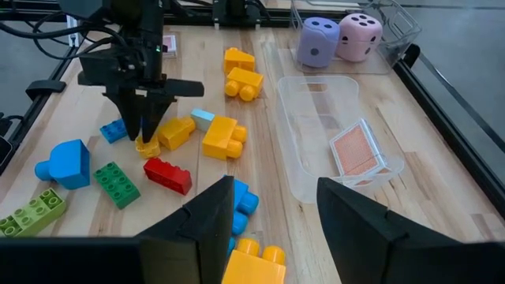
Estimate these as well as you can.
Q: Moving the center of a region of interest from the yellow brick located at <174, 132> over to the blue brick located at <65, 169>, is the horizontal move to the left or right?
A. left
B. right
A: A.
Q: If the image gets a direction arrow showing which way the blue brick located at <65, 169> must move to reach the gripper, does it point right or left?
A. right
B. left
A: A.
Q: If the photo were rotated 180 degrees, which side would the yellow brick located at <174, 132> end up on, right or left?
A. right
B. left
A: A.
